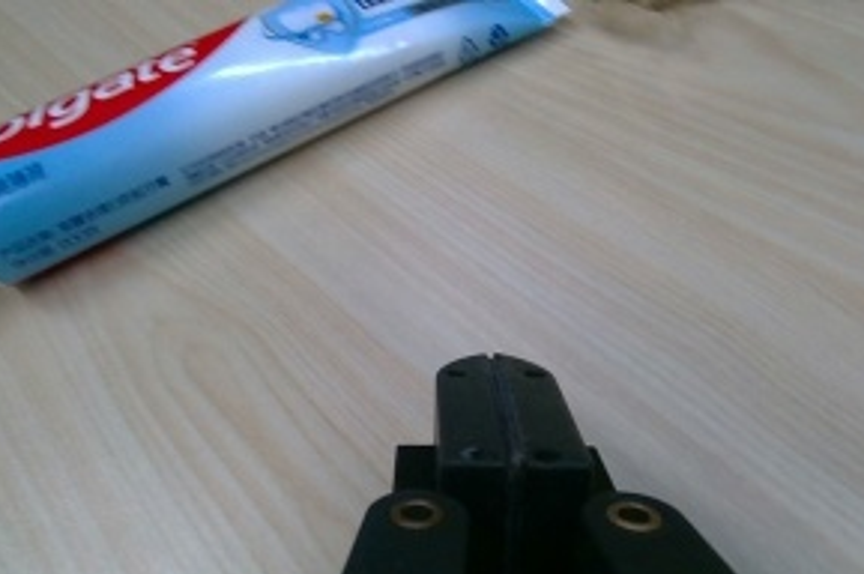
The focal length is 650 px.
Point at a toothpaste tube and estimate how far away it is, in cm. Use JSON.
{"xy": [49, 183], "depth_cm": 16.6}
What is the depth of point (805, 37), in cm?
18.7
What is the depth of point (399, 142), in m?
0.193
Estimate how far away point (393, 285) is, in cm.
16.7
